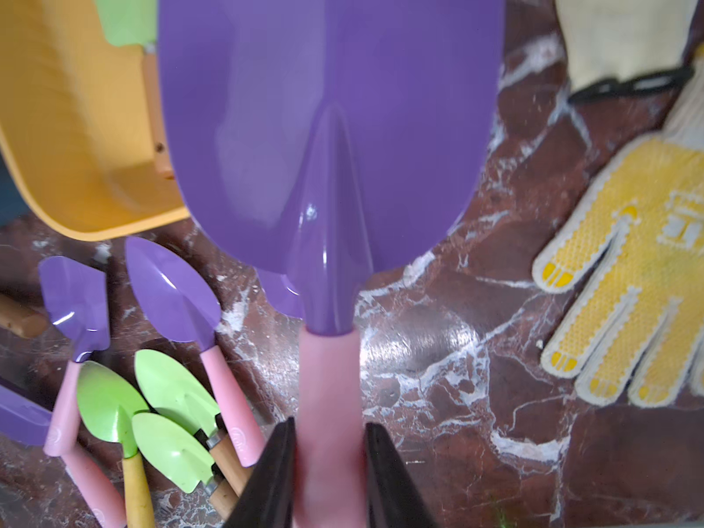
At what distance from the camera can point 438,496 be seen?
0.29 m

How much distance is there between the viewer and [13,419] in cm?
29.3

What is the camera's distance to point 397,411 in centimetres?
27.8

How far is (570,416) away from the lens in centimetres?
26.8

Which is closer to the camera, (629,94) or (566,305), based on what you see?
(629,94)

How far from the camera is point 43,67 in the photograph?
20.7cm

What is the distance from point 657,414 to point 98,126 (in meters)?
0.51

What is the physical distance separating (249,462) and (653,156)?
0.37m

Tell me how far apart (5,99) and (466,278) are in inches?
13.82

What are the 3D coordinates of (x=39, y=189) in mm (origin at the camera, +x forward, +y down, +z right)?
(190, -49, -220)

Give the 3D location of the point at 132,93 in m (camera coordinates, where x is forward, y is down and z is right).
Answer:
(0.226, -0.129, -0.177)

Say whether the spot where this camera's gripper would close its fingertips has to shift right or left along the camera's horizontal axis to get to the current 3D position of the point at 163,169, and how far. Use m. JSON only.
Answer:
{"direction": "left", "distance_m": 0.129}

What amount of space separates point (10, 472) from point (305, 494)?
1.714ft

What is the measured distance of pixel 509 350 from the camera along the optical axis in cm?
25.9

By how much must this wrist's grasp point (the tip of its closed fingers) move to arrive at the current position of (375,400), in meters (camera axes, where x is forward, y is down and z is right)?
(0.182, 0.067, 0.028)

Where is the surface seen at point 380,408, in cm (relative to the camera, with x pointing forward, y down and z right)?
(27.8, 12.5, 2.6)

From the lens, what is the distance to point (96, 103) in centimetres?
22.8

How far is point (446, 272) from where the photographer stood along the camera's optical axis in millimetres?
248

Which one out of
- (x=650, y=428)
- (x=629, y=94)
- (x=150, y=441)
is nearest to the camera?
(x=629, y=94)

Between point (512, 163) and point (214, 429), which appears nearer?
point (512, 163)

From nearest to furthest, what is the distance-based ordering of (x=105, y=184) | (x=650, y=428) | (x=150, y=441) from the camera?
(x=105, y=184), (x=650, y=428), (x=150, y=441)

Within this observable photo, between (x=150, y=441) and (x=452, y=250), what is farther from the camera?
(x=150, y=441)

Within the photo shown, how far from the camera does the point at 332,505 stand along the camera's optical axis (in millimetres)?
74

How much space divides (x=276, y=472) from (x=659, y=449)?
0.35 meters

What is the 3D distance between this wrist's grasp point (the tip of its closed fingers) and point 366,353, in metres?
0.17

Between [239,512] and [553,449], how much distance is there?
31.3 centimetres

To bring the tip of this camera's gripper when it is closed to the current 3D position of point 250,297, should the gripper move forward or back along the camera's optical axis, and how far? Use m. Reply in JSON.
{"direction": "forward", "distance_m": 0.168}
